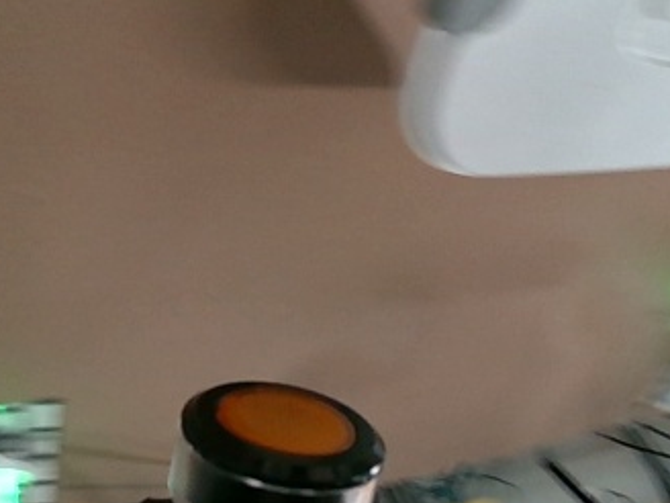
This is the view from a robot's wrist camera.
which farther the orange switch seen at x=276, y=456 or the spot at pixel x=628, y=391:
The spot at pixel x=628, y=391
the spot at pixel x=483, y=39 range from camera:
33.9 centimeters
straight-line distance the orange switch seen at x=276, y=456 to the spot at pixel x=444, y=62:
24.5 centimeters
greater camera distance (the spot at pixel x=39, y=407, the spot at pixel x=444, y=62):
The spot at pixel x=39, y=407
